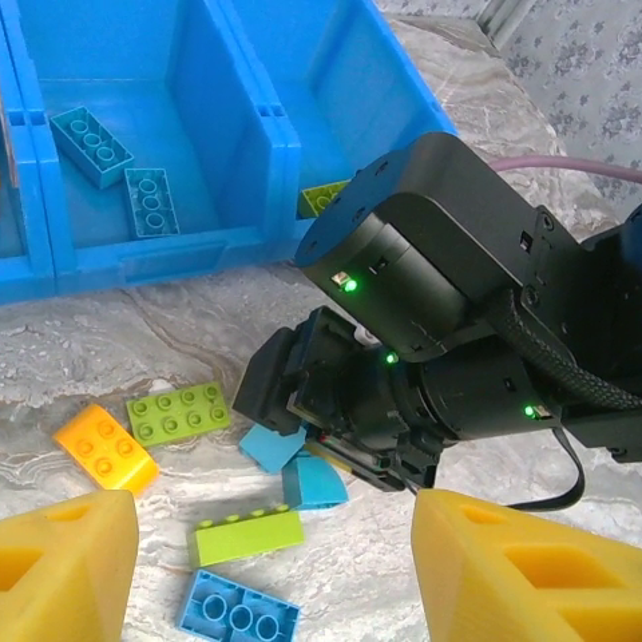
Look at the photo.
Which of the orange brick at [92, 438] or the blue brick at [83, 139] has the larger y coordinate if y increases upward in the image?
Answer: the blue brick
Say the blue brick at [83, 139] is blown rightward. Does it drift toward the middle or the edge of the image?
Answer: the middle
